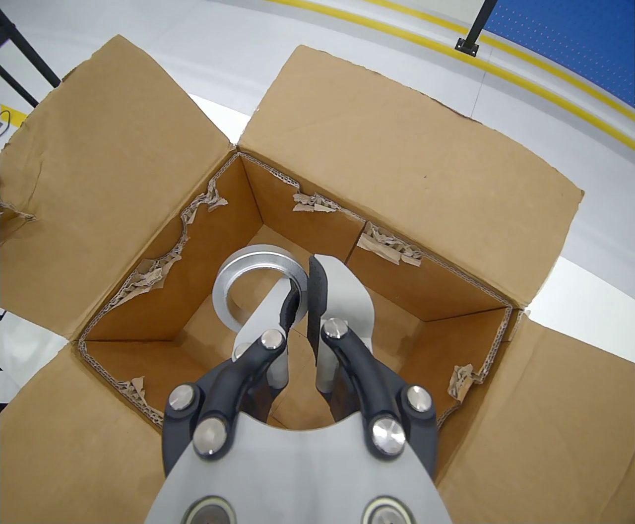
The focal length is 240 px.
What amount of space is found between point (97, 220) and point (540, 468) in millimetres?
381

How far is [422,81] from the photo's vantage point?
1347 mm

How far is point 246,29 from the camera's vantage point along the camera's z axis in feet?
4.732

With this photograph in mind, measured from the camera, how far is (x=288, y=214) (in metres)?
0.294

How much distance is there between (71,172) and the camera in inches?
6.78

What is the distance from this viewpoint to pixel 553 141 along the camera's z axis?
126.3 centimetres

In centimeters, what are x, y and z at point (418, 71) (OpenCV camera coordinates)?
(64.7, -116.4, 137.1)

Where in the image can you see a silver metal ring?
(250, 256)

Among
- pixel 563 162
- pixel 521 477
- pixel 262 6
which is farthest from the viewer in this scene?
pixel 262 6

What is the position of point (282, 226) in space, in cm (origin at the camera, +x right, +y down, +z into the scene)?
(-4.2, -5.2, 34.3)

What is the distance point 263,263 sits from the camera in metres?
0.125

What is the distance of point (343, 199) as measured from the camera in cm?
21.9

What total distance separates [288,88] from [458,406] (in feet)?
1.094

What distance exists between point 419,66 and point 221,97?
120.0cm

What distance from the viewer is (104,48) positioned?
0.174 metres

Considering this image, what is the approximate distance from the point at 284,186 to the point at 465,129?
18.2cm

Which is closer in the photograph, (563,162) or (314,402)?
(314,402)

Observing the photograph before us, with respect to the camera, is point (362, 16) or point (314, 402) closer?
point (314, 402)
